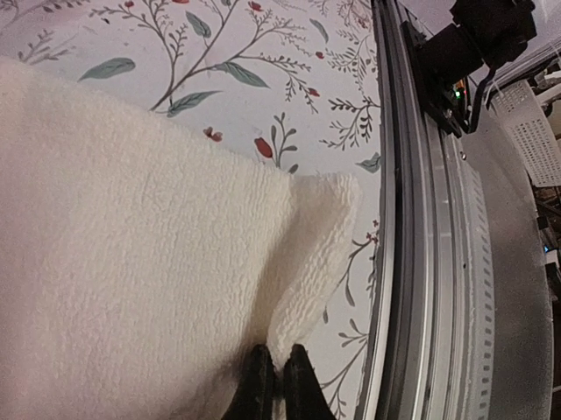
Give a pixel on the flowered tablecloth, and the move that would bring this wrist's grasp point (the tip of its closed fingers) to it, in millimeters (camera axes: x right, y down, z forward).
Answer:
(263,52), offset (-9, -141, 65)

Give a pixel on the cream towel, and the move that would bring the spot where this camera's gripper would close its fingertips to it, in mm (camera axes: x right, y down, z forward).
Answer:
(131, 262), offset (-46, -34, -9)

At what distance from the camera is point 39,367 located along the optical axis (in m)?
0.059

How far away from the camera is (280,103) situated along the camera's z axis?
0.151m

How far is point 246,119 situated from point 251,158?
2.3cm

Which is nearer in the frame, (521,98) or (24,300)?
(24,300)

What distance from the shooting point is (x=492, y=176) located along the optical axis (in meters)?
0.325

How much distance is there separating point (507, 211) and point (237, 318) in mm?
398

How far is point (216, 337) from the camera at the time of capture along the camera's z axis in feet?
0.298

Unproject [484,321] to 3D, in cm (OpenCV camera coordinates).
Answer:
(17.4, 9.7, 19.7)

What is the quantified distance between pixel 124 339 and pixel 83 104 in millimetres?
84

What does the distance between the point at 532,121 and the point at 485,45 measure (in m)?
0.420

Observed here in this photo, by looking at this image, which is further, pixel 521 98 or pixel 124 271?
pixel 521 98

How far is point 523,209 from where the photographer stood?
40.8 cm

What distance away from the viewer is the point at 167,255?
92 millimetres

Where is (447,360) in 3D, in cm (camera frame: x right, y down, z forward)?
(11.3, 10.3, 15.9)

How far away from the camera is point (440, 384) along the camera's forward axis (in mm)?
148

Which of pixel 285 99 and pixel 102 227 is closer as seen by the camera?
pixel 102 227

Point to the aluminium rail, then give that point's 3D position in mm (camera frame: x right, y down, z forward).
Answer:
(421, 262), at (93, 37, 176)

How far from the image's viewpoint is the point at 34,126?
0.253 feet
